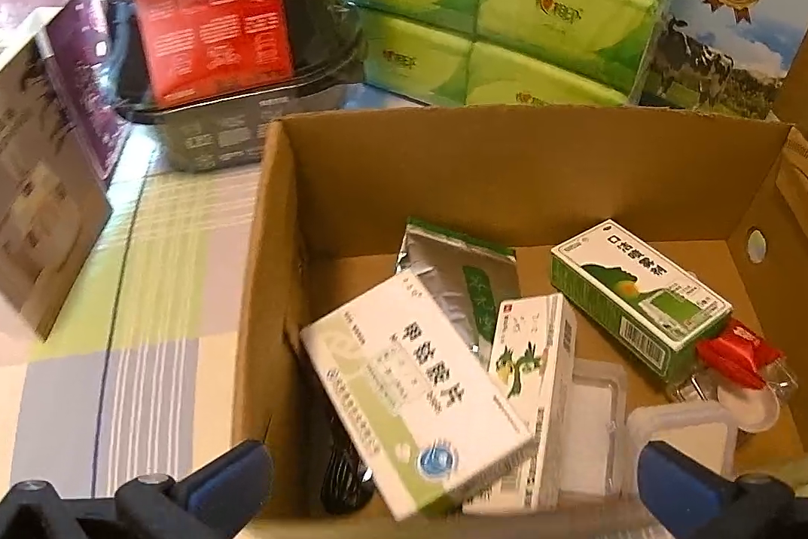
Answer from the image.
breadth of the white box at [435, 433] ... 7.0 centimetres
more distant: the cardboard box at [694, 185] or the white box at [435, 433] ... the cardboard box
